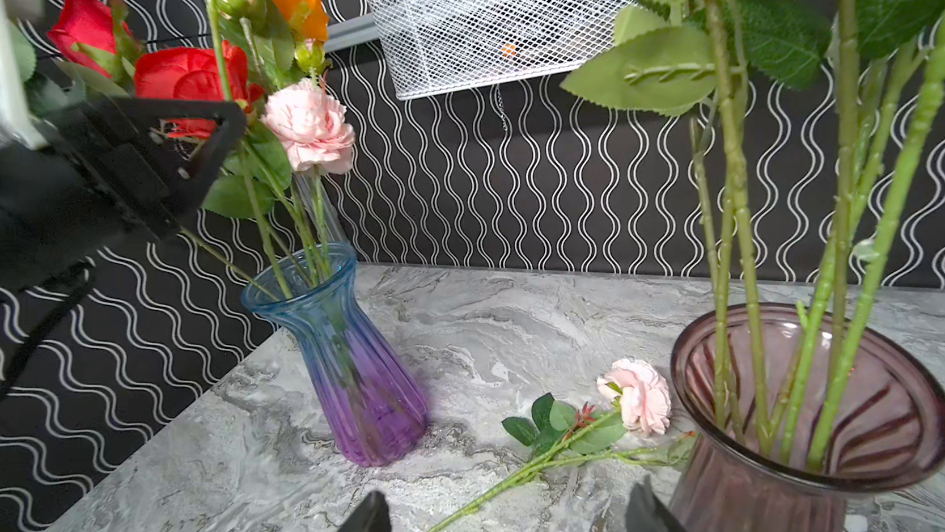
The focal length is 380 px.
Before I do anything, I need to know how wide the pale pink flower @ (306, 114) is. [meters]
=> 0.057 meters
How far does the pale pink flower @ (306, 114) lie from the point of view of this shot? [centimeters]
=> 29.9 centimeters
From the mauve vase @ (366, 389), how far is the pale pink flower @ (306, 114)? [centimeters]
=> 23.6 centimeters
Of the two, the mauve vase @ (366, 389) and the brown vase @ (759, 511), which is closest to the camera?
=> The brown vase
